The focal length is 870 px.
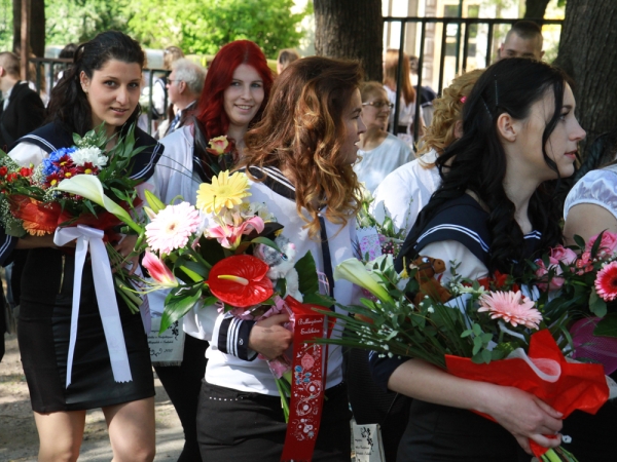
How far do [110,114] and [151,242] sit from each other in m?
1.44

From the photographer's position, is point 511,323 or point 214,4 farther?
point 214,4

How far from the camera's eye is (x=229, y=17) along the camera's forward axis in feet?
78.7

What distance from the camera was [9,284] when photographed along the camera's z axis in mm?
6486

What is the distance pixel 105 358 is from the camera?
12.2ft

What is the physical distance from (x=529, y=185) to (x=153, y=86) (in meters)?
8.77

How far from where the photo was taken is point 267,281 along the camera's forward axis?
9.06 feet

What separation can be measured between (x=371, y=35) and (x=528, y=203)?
4.89 metres

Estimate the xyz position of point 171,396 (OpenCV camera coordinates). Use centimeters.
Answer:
(-66, 80, 418)

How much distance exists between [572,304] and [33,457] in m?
3.75

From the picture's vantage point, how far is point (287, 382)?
2.89 m

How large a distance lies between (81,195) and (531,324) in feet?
5.87

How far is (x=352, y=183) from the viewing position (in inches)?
123

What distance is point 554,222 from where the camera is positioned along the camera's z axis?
9.35 ft

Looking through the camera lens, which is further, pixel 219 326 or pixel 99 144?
pixel 99 144

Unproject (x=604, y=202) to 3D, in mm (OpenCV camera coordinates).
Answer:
(1049, -100, 3110)

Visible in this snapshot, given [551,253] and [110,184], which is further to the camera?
[110,184]

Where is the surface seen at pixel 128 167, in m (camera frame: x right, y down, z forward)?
(-0.80, -0.28, 3.84)

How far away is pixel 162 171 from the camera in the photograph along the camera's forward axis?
14.0 ft

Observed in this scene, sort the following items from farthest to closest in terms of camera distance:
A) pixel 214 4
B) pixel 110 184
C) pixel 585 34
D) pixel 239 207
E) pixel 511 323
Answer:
pixel 214 4, pixel 585 34, pixel 110 184, pixel 239 207, pixel 511 323

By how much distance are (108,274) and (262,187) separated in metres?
0.86

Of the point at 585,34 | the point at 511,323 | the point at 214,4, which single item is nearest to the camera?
the point at 511,323

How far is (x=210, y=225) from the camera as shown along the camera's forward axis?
110 inches
